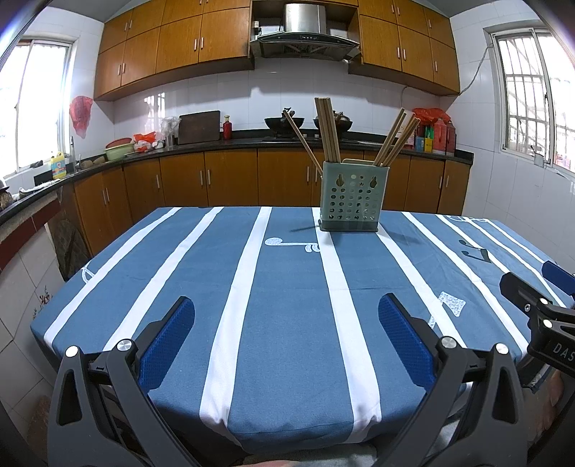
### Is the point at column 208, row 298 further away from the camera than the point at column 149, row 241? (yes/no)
no

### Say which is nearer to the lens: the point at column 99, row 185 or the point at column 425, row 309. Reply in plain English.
Of the point at column 99, row 185 and the point at column 425, row 309, the camera is closer to the point at column 425, row 309.

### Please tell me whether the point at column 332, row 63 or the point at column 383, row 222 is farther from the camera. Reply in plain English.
Of the point at column 332, row 63 and the point at column 383, row 222, the camera is farther from the point at column 332, row 63.

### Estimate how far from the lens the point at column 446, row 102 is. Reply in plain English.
From the viewpoint of this photo, the point at column 446, row 102 is 1631 millimeters away.

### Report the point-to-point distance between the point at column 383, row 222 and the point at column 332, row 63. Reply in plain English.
A straight line from the point at column 383, row 222 to the point at column 332, row 63 would be 1973 millimeters long.

